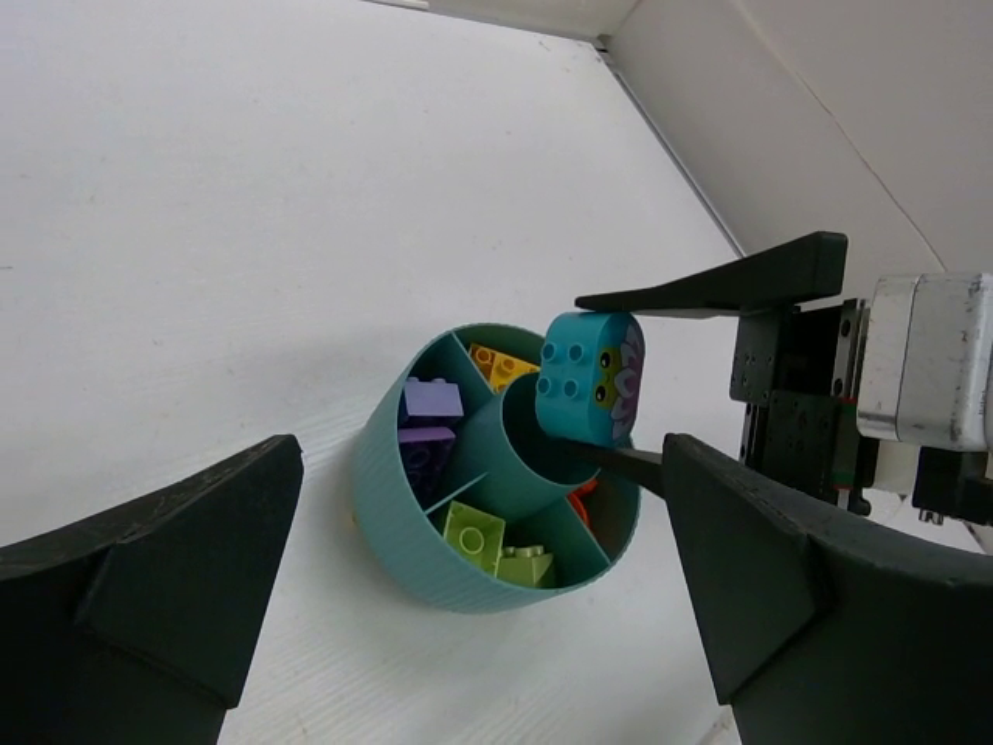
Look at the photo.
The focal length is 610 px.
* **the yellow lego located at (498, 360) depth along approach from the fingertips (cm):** 15.3
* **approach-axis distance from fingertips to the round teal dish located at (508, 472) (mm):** 66
